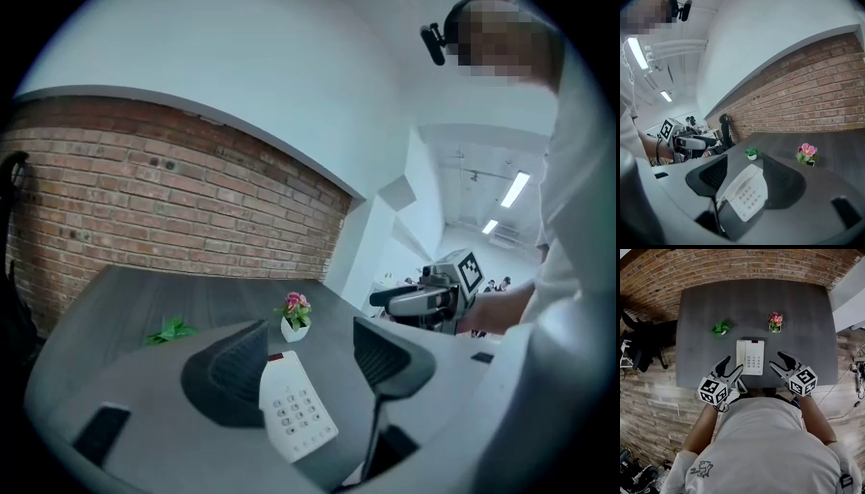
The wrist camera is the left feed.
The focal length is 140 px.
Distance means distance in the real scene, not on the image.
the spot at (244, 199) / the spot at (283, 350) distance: 622 mm
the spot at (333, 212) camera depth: 967 mm
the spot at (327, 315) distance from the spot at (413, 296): 531 mm
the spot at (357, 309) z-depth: 769 mm
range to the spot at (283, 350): 369 mm
